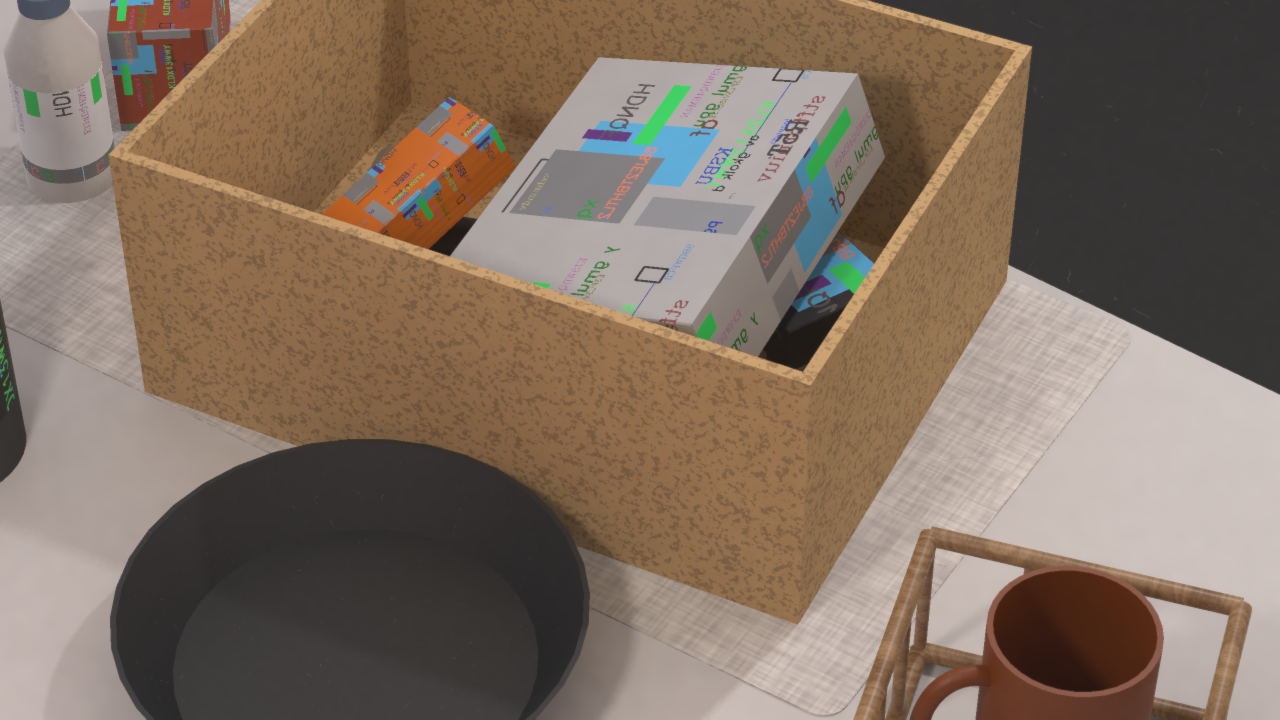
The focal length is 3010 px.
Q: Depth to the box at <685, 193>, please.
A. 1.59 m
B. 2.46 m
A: A. 1.59 m
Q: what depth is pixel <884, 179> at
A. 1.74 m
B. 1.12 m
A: A. 1.74 m
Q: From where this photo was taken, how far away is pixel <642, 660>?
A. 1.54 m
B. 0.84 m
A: A. 1.54 m
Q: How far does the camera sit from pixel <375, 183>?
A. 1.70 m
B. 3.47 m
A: A. 1.70 m
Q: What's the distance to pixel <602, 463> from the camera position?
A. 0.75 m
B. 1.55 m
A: B. 1.55 m
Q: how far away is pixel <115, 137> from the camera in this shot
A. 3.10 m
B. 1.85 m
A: B. 1.85 m
